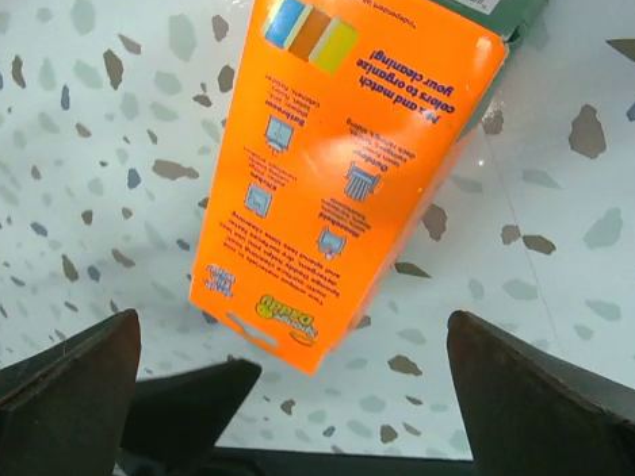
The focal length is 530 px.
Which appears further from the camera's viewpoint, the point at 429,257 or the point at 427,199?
the point at 429,257

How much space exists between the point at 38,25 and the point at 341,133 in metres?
0.209

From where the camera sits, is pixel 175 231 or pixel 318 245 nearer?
pixel 318 245

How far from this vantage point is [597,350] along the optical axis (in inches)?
9.80

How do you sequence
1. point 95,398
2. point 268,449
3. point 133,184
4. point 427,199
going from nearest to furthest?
point 95,398 → point 427,199 → point 133,184 → point 268,449

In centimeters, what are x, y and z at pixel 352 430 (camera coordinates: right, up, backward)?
(2.4, -13.2, -35.9)

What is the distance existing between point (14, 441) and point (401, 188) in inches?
4.75

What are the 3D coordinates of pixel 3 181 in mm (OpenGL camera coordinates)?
(-221, 40, -366)

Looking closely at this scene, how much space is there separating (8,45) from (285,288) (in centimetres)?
22.1

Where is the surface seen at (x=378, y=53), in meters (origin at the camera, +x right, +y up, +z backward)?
(0.016, 0.049, -0.145)

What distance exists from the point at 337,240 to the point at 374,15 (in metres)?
0.074

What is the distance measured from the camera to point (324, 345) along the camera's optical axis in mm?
219

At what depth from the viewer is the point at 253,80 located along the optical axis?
16.6 cm

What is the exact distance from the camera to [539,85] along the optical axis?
0.652ft

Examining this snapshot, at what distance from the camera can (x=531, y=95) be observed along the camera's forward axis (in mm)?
202

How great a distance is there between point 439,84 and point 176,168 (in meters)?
0.186

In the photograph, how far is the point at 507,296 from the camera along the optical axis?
0.253 metres

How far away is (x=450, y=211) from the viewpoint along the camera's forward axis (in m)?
0.241

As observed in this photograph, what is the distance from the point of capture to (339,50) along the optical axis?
0.489 feet

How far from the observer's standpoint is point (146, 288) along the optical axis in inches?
14.43

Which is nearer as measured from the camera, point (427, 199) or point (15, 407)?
point (15, 407)

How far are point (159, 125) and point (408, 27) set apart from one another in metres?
0.178

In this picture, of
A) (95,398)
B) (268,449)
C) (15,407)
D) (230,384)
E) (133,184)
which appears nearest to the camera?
(15,407)
